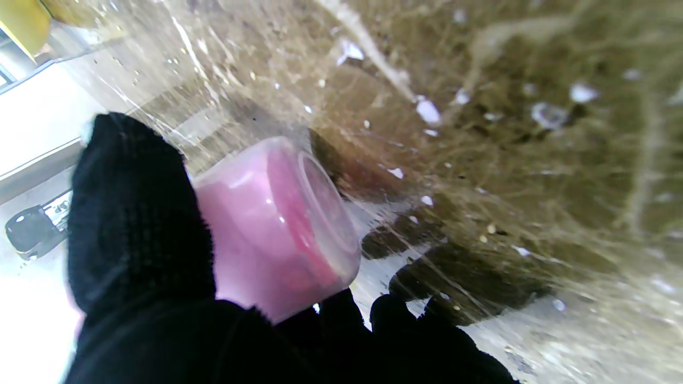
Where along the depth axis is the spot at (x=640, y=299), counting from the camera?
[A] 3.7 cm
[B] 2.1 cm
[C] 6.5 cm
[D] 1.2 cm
[C] 6.5 cm
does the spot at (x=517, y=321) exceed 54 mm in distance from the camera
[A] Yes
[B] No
[A] Yes
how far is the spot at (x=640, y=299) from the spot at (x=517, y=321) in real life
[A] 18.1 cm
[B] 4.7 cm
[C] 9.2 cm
[B] 4.7 cm
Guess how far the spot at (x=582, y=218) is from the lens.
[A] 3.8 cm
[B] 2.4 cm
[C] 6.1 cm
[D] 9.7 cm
[C] 6.1 cm
